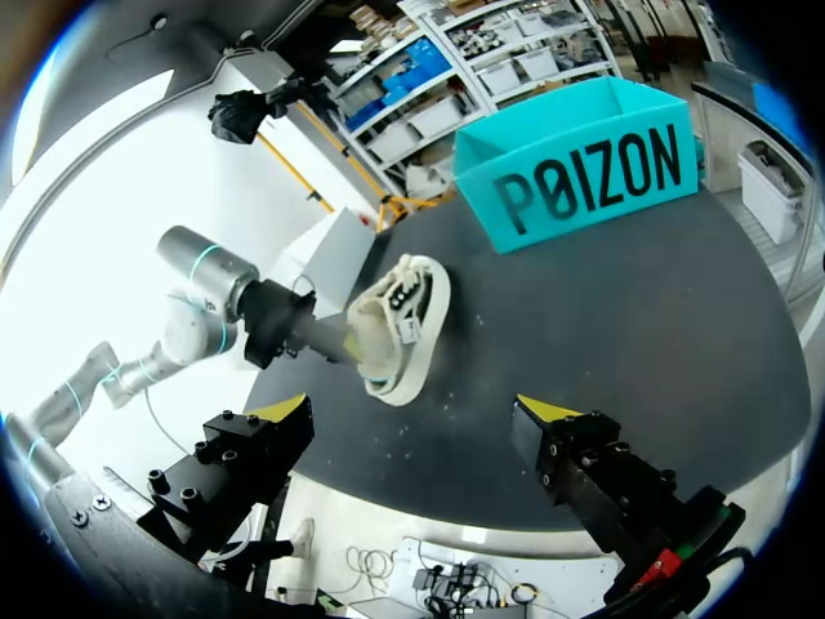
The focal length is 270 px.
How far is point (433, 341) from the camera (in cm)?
39.8
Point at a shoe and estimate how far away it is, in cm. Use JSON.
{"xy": [396, 316], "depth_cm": 37.0}
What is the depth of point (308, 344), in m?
0.362
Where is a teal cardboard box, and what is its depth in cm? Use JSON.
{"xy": [585, 154], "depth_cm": 26.3}
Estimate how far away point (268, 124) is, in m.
1.547
